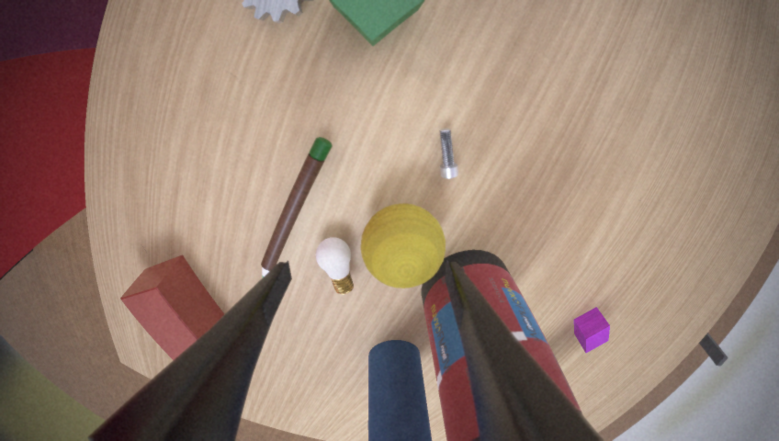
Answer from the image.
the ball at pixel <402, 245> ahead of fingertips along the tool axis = 0.9 cm
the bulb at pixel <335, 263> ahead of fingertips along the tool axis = 3.0 cm
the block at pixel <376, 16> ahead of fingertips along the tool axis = 1.3 cm
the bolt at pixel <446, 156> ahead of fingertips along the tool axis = 4.1 cm
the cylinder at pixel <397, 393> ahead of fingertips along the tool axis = 0.9 cm
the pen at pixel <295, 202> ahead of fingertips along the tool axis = 3.7 cm
